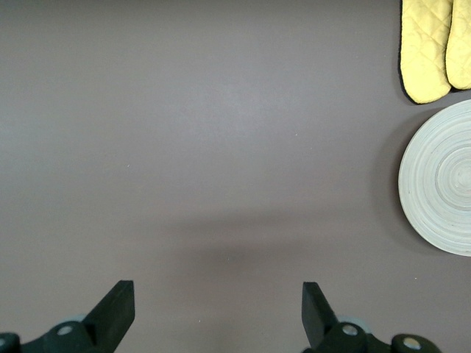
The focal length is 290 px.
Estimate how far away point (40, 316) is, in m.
0.607
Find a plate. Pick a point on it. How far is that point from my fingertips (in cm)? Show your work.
Where the fingertips would meet: pixel (219, 287), depth ≈ 16.4 cm
Plate: pixel (441, 177), depth ≈ 54.3 cm
Ahead = object depth − fingertip depth = 54.3 − 16.4 = 37.9 cm
Right of the fingertips ≈ 40.3 cm
Down from the fingertips ≈ -6.6 cm
Total distance = √(ahead² + right² + down²) = √(37.9² + 40.3² + (-6.6)²) = 55.7 cm
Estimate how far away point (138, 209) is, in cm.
57.9
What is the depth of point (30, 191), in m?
0.582
